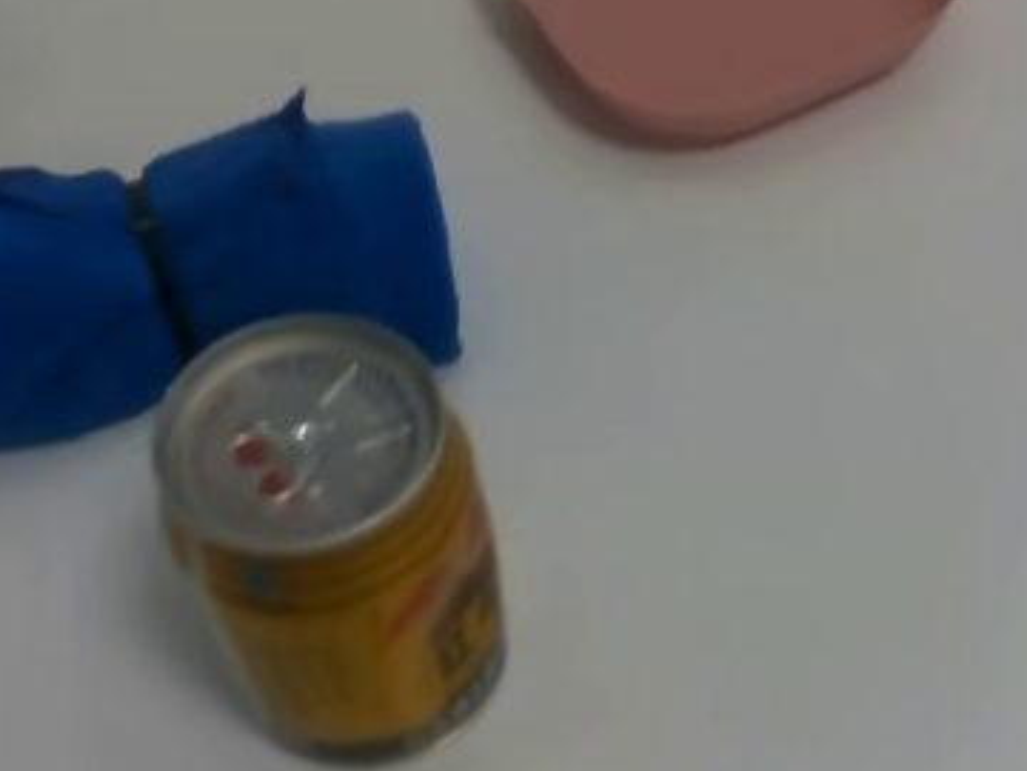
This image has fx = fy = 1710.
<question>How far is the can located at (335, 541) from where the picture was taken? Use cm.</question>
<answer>34 centimetres</answer>
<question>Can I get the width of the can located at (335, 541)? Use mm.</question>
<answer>63 millimetres</answer>
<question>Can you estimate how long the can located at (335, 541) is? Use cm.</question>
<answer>11 centimetres</answer>
